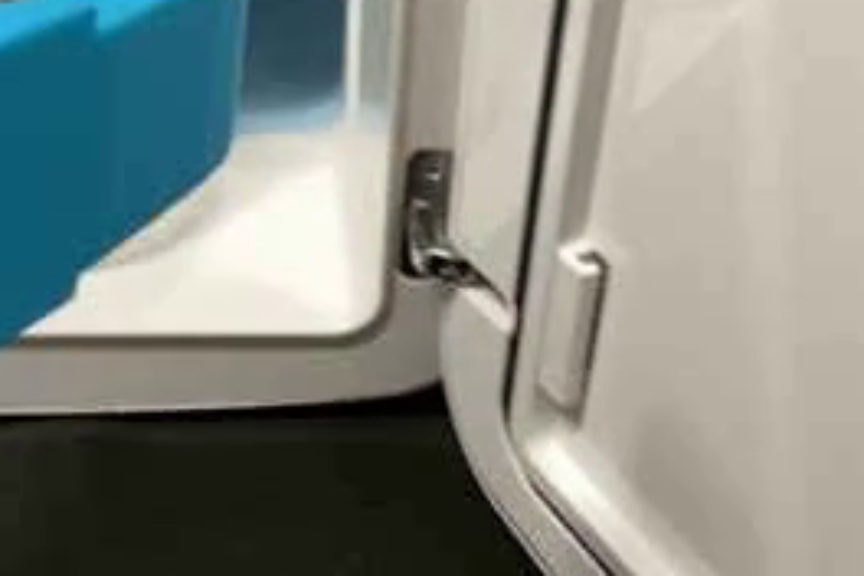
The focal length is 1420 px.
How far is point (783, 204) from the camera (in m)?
0.217
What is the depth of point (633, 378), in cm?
26.4
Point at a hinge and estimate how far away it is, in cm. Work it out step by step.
Position in the image: (427, 188)
Edges: (443, 152), (443, 283)
Size in the image = 283 - 152 = 131 px
True size ≈ 2.8 cm
Distance from the camera = focal length · true size / size in the image = 1420 · 2.8 / 131 = 30.4 cm
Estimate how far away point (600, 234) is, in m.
0.262
